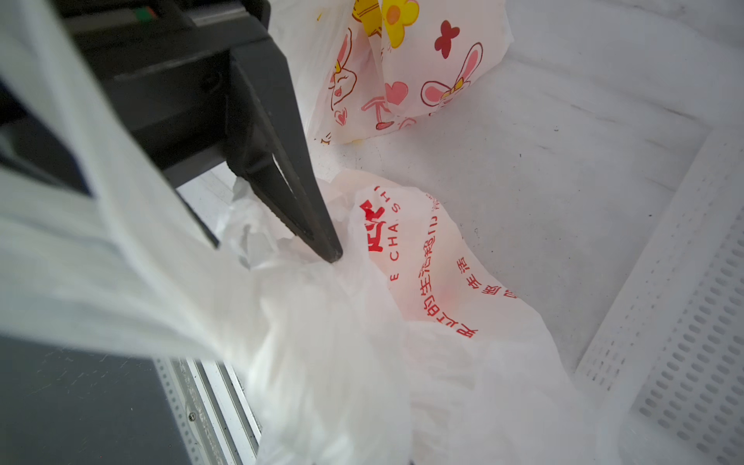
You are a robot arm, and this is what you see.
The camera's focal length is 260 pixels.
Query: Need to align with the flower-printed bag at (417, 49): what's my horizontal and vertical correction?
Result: Right 4.5cm; up 11.9cm.
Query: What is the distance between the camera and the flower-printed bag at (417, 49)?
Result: Around 22.0cm.
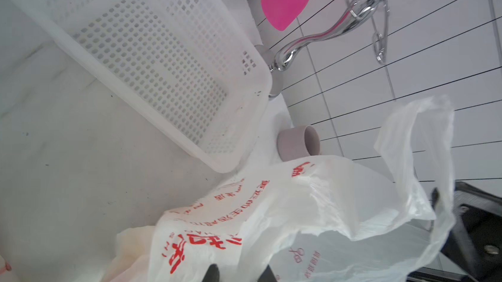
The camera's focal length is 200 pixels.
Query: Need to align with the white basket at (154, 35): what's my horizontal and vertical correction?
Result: Left 15.1cm; up 11.3cm.
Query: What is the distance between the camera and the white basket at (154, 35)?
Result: Around 39.7cm.
